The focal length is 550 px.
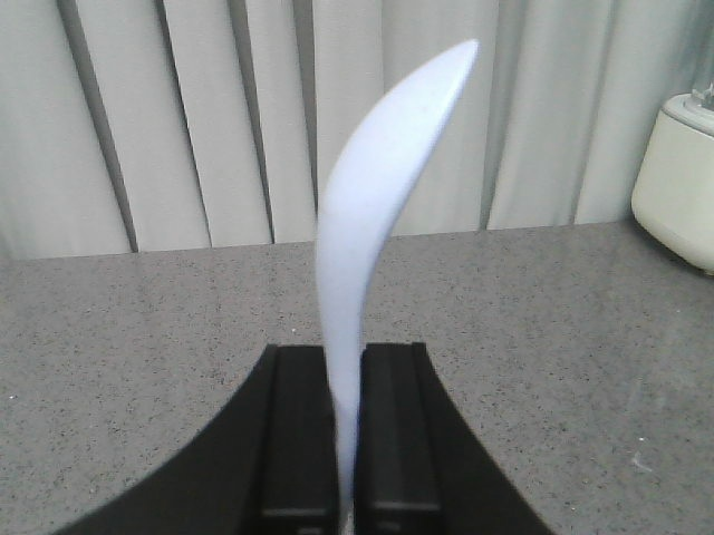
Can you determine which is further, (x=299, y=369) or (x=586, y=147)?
(x=586, y=147)

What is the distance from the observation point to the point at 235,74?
0.620 metres

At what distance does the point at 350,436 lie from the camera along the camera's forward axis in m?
0.091

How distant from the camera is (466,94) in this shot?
2.163 ft

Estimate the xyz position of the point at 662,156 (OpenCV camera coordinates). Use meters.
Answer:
(0.378, -0.106, 0.662)

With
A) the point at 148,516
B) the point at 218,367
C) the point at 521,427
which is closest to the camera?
the point at 148,516

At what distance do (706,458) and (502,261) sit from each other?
0.307 m

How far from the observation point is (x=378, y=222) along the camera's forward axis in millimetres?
93

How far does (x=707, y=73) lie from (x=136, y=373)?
0.687 metres

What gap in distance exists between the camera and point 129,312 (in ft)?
2.011

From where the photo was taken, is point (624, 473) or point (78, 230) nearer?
point (624, 473)

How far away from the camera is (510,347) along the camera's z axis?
554 millimetres

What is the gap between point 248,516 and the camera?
0.065 metres

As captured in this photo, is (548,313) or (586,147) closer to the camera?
(548,313)

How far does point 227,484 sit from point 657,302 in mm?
650

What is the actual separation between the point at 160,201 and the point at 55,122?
0.469 feet

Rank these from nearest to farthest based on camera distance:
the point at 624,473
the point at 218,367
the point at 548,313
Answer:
the point at 624,473 < the point at 218,367 < the point at 548,313

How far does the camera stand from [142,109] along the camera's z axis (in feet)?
2.068

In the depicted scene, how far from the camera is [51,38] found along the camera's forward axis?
59.5 cm

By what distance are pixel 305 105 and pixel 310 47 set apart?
6.6 cm

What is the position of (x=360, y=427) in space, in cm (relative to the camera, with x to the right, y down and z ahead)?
(0.3, 2.9, 8.8)

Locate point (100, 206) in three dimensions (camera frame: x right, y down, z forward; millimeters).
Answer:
(-300, -49, 690)

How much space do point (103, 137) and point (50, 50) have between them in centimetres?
10.7
